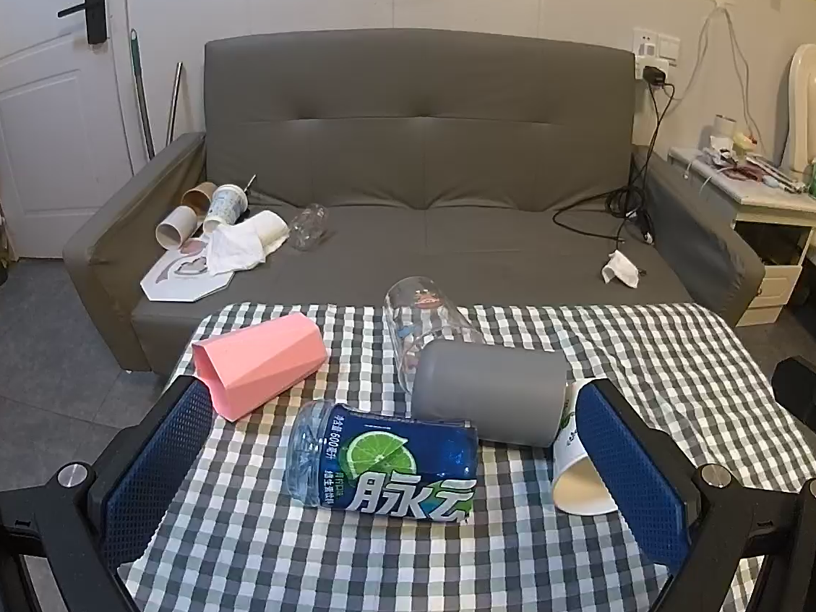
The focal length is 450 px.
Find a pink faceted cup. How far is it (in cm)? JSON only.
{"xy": [262, 364], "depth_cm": 31.1}
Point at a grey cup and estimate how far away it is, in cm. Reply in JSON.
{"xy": [489, 393], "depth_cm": 27.9}
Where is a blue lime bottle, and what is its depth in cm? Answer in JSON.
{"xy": [388, 465], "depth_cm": 22.8}
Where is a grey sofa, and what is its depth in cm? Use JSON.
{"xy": [410, 165], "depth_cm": 110.1}
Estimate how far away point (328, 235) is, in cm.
99.8
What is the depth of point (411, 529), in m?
0.25
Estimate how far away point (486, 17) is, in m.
1.04
